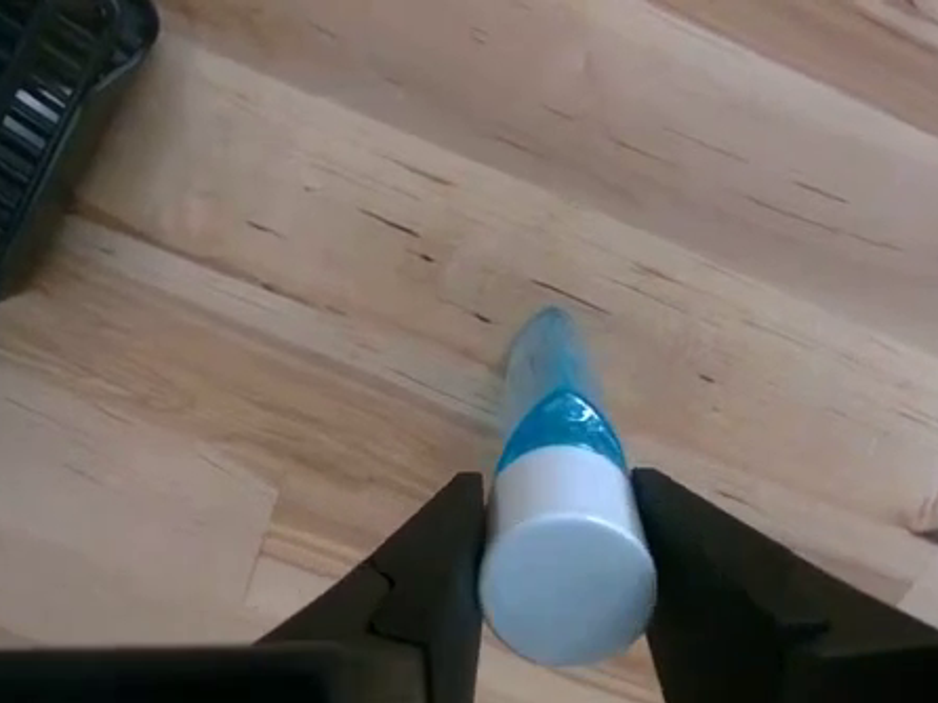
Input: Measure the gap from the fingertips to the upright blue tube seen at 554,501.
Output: Approx. 27 mm
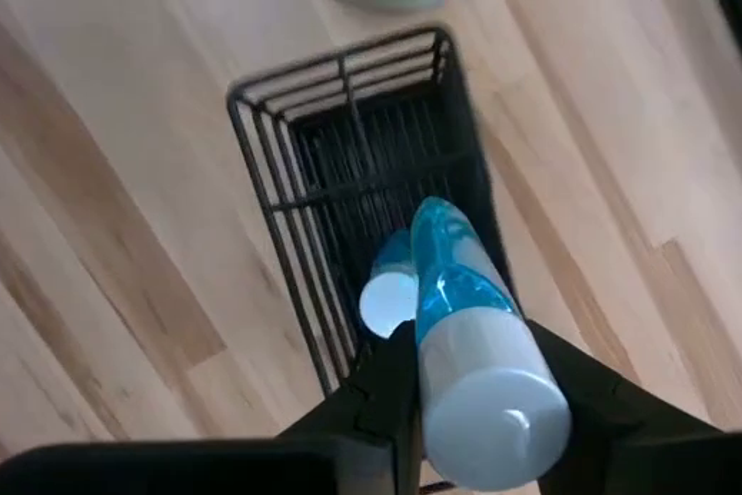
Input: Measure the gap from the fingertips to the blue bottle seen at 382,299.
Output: Approx. 46 mm
